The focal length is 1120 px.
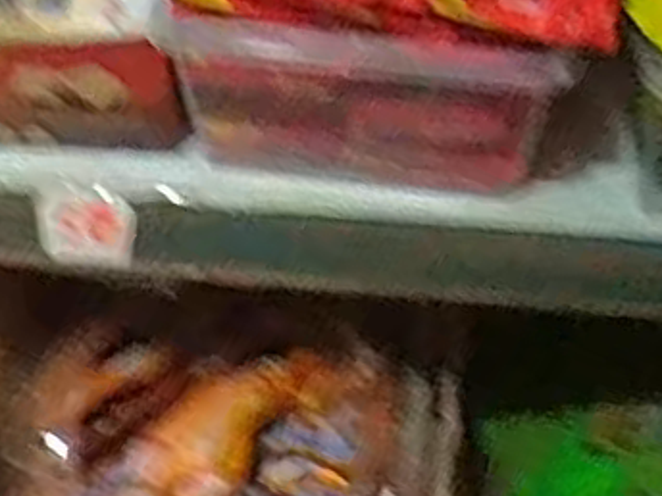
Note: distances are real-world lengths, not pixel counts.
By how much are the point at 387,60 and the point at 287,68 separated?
43 mm

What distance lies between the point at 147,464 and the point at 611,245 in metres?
0.297

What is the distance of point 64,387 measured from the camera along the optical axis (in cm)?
63.0

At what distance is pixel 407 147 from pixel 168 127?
115mm

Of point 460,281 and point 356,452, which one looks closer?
point 460,281

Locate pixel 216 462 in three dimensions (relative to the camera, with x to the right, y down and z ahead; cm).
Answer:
(-6.3, 11.7, 61.7)

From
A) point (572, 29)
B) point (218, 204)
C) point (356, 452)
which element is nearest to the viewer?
point (572, 29)

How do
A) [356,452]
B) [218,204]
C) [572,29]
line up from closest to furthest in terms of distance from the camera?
1. [572,29]
2. [218,204]
3. [356,452]

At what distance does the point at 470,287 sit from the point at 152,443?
0.234 m

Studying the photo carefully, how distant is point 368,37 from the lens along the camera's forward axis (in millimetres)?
462

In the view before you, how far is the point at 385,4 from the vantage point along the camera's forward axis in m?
0.457

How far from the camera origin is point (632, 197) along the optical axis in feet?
1.751

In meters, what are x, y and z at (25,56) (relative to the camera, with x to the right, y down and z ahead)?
(-0.140, -0.088, 0.509)

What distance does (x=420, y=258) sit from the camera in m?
0.520

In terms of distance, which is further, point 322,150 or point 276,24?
point 322,150

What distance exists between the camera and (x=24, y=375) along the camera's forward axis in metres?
0.634

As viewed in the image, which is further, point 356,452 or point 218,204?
point 356,452

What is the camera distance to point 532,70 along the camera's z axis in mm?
459

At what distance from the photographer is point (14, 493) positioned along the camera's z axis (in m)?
0.615

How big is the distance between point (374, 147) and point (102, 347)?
0.223m

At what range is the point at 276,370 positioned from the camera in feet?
2.183

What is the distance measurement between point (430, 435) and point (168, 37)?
275 millimetres

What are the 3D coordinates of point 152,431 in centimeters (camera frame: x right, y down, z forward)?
(-10.4, 10.7, 66.3)
